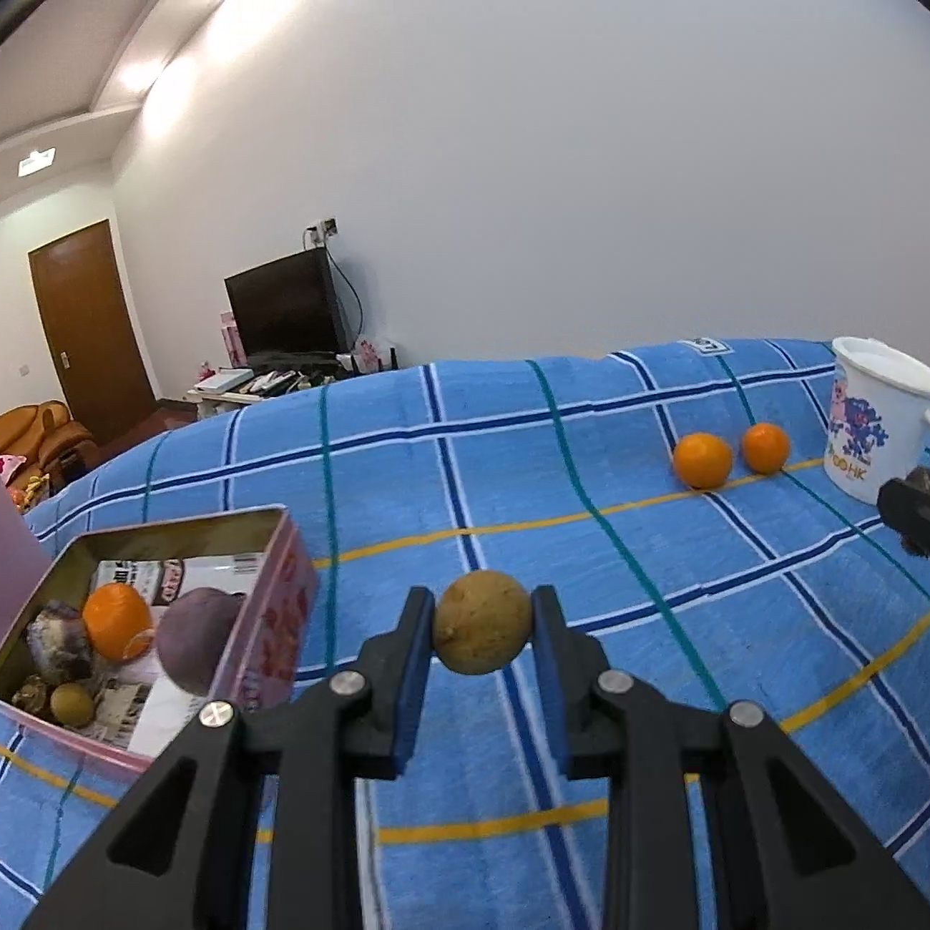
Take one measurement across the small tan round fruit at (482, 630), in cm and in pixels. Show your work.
Real size ≈ 2.8 cm
Endpoints: (482, 570), (482, 674)
Size in pixels = 674 - 570 = 104 px
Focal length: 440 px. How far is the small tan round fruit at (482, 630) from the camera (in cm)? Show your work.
Distance from the camera = focal length · real size / size in pixels = 440 · 2.8 / 104 = 11.8 cm
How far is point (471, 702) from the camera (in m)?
0.158
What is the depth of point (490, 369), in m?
0.311
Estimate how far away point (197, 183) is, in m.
1.685
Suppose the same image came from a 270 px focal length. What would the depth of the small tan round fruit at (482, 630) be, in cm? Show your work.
Distance from the camera = focal length · real size / size in pixels = 270 · 2.8 / 104 = 7.3 cm
